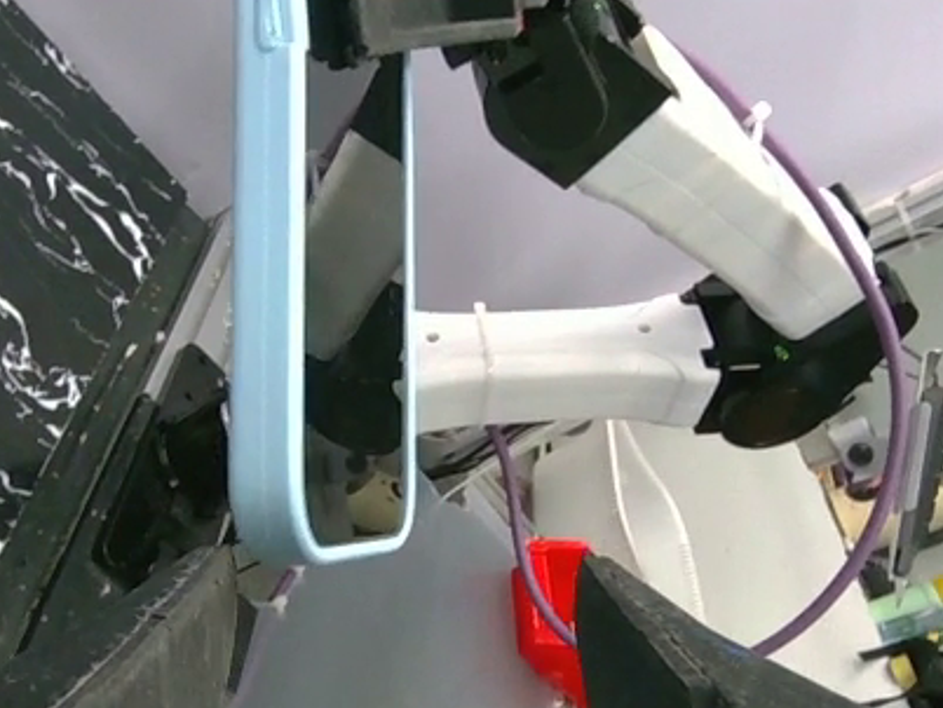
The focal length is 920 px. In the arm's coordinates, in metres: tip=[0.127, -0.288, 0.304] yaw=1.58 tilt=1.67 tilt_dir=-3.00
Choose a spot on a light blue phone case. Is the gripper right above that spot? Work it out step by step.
Light blue phone case: pixel (268, 383)
Spot straight below the gripper: left of the image
Offset right in the image ≈ -0.035 m (as if seen from straight overhead; perspective puts the point's pixel right of the landing spot)
Offset up in the image ≈ 0.014 m
Image right, in the arm's axes = (cos(yaw), sin(yaw)) = (cos(1.58), sin(1.58)) = (-0.009, 1.000)
Image up, in the arm's axes = (-sin(yaw), cos(yaw)) = (-1.000, -0.009)
Move = offset right × image right + offset up × image up = -0.035 × (-0.009, 1.000) + 0.014 × (-1.000, -0.009) = (-0.014, -0.035) m
Goal = tip + move = (0.127, -0.288) + (-0.014, -0.035) = (0.113, -0.323) m
Length of the move = √((-0.014)² + (-0.035)²) = 0.038 m
Lined up (within 0.02 m)? 0.038 ≥ 0.02, so no
